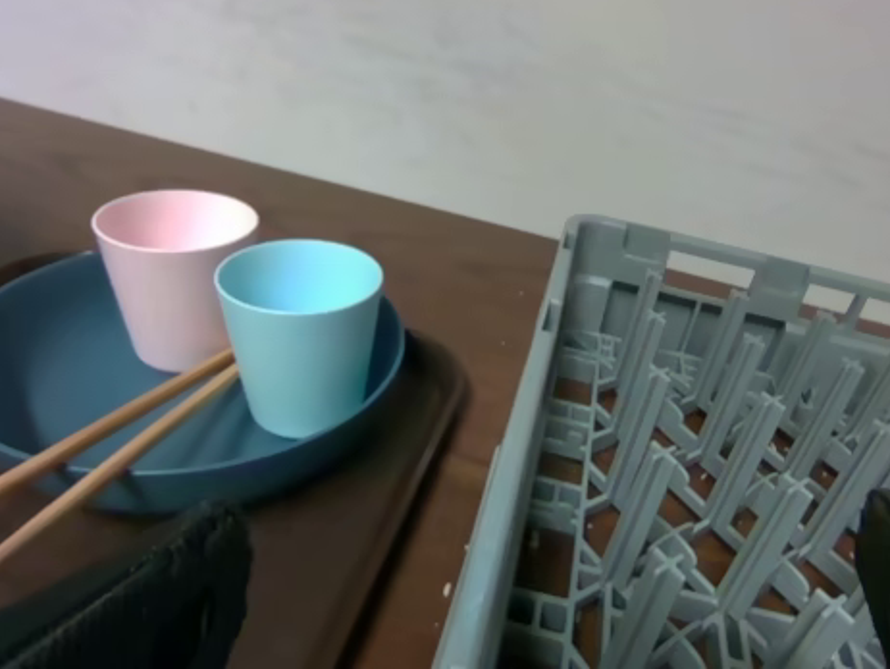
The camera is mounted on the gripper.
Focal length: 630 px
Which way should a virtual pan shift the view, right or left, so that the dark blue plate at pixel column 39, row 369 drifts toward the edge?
right
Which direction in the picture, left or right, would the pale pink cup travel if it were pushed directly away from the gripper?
left
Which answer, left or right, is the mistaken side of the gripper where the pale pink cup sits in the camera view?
right
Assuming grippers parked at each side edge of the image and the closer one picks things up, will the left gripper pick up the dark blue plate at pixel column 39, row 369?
yes
